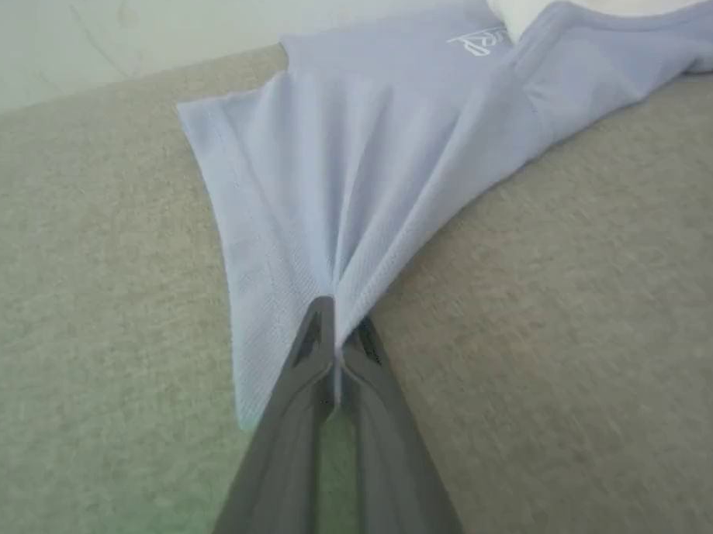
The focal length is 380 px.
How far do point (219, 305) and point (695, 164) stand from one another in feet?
0.629

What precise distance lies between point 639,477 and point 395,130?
0.464 feet

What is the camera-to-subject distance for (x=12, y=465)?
94 mm

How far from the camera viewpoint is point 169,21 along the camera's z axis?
35.2 centimetres

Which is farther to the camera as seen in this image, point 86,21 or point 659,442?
point 86,21

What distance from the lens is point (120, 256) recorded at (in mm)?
133

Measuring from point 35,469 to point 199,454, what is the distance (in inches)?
1.74

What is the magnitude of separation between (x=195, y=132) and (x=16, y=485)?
0.466 ft

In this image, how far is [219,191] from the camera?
0.487 feet

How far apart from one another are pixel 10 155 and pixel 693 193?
0.986 feet

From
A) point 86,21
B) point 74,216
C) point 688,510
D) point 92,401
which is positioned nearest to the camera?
point 688,510

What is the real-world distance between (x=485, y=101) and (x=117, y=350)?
0.542 feet

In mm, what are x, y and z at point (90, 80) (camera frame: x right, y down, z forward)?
(-261, -184, 368)

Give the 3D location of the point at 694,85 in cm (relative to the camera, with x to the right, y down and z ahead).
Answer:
(17.1, -9.2, 19.0)

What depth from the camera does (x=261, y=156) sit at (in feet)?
0.521

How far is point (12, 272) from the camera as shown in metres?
0.133

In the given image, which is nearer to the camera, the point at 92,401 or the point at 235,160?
the point at 92,401

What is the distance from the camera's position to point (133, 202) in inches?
5.92

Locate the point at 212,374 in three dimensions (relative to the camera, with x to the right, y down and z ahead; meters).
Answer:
(-0.040, 0.030, 0.105)

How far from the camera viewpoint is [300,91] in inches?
7.20

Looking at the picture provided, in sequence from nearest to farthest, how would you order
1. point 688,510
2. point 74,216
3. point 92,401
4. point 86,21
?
point 688,510 → point 92,401 → point 74,216 → point 86,21

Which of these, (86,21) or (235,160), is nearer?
(235,160)

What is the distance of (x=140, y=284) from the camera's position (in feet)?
0.411
